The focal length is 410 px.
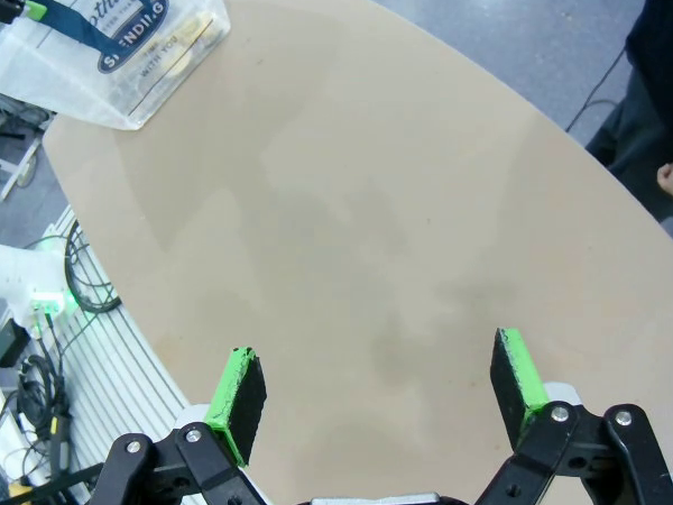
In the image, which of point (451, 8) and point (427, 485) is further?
point (451, 8)

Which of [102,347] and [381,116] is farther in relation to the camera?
[102,347]

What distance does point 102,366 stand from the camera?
2.247ft

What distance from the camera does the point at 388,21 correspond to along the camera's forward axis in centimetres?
54.2

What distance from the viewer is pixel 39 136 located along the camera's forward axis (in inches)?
65.94

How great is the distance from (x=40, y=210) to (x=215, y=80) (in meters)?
1.581

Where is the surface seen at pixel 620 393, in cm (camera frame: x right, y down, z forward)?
(34.4, 16.9, 38.8)

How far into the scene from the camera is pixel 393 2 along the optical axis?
150.6 cm

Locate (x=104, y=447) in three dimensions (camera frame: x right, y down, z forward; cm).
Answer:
(-45.7, 38.5, 65.1)

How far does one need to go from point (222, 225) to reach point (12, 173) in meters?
1.967

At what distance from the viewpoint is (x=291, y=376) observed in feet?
1.587

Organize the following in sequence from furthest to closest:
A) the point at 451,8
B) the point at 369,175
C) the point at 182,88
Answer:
the point at 451,8 > the point at 182,88 > the point at 369,175

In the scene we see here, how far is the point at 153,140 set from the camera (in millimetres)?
598

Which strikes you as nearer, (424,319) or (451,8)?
(424,319)

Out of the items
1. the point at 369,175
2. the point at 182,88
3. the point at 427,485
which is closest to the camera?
the point at 427,485

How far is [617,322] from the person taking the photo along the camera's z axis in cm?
40.4

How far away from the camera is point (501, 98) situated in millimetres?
483

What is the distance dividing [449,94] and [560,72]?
116.0cm

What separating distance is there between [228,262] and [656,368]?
1.894 feet

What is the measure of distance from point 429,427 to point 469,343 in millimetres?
108

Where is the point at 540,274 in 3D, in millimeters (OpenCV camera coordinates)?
(239, 25, 438)

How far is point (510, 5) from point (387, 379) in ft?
5.389

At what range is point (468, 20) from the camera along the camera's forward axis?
1.409m
